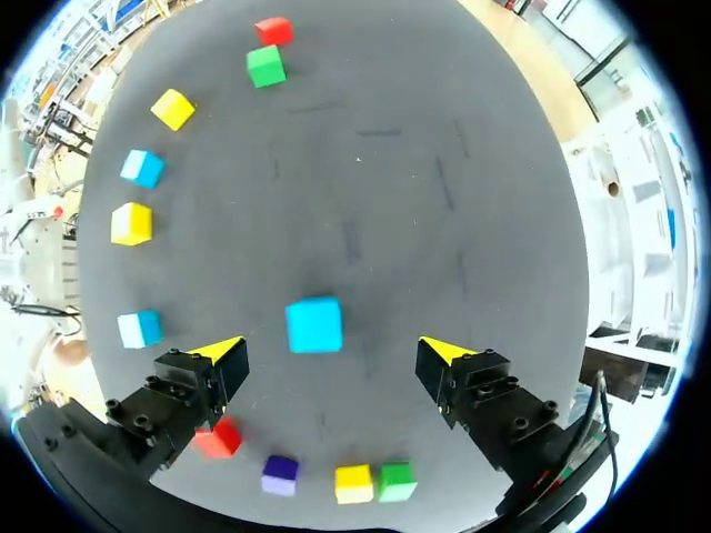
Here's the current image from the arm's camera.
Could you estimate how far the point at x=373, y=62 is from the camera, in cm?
18 cm.
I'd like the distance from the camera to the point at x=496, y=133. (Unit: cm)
17 cm.
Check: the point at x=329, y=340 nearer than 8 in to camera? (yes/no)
Yes.
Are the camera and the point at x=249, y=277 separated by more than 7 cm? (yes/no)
Yes.
